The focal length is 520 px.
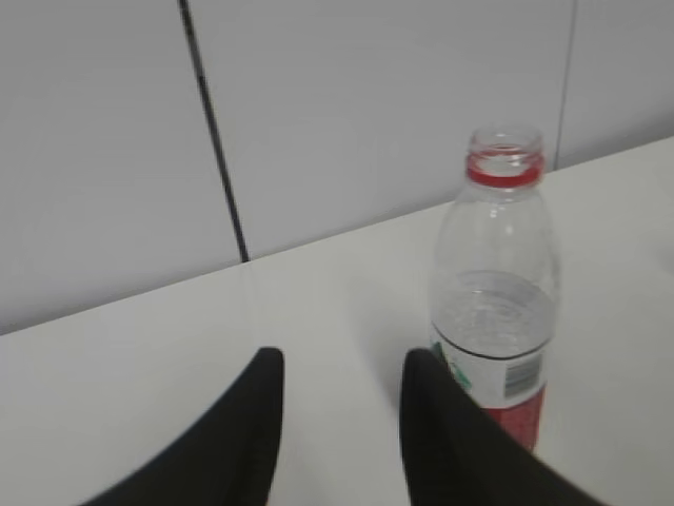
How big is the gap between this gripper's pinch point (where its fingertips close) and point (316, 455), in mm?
252

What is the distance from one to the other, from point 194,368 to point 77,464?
0.339ft

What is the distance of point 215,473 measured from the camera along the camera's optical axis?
71 millimetres

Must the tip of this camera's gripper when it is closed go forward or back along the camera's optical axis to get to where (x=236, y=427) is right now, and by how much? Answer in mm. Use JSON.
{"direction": "back", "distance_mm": 37}

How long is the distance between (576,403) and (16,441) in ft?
1.33

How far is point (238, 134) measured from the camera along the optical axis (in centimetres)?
49.7

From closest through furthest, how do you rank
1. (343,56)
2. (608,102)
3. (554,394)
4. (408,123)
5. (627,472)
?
(627,472)
(554,394)
(343,56)
(408,123)
(608,102)

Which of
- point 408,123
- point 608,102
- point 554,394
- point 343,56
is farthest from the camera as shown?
point 608,102

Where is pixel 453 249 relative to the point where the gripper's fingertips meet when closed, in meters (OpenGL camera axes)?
(0.050, 0.029, -0.115)

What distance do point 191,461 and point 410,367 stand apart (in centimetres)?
5.0

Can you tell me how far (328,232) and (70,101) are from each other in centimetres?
28.3

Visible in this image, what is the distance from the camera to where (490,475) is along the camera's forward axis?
7.2cm

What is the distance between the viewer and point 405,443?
0.11 m

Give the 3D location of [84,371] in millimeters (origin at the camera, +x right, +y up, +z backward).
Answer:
(-215, -115, -444)

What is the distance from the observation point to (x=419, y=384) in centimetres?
9.9

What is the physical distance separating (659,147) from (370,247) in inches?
15.72

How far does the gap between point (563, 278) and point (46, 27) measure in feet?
1.56

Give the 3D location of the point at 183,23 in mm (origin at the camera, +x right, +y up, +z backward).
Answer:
(-129, 179, -440)

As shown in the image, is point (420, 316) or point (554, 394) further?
point (420, 316)

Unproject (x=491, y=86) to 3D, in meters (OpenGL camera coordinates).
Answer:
(0.169, 0.163, -0.571)

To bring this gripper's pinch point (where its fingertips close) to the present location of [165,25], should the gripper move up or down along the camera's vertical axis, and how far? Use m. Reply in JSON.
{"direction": "up", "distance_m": 0.210}

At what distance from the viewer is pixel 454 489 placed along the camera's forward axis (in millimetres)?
76

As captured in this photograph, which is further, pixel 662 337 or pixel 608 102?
pixel 608 102

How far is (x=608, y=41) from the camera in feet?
1.96

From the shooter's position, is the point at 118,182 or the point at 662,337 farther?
the point at 118,182

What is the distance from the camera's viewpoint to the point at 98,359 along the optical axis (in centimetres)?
45.4

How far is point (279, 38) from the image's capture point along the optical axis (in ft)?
1.53
